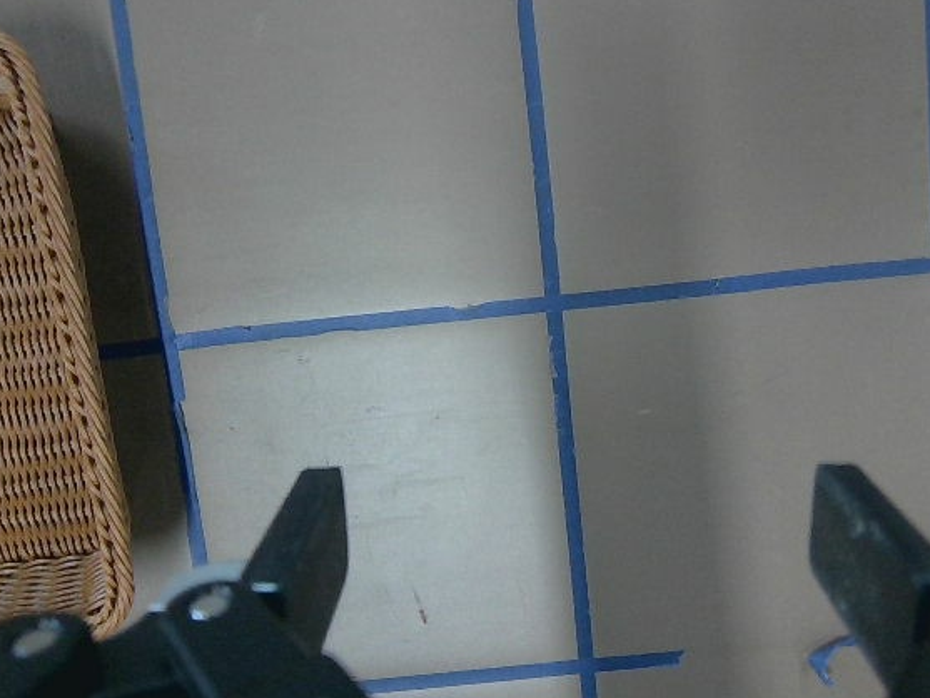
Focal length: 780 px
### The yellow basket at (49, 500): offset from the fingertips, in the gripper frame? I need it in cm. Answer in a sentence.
The gripper should go 30.0 cm to the left, 14.4 cm down and 27.6 cm forward.

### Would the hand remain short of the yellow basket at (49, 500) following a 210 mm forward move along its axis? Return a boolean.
True

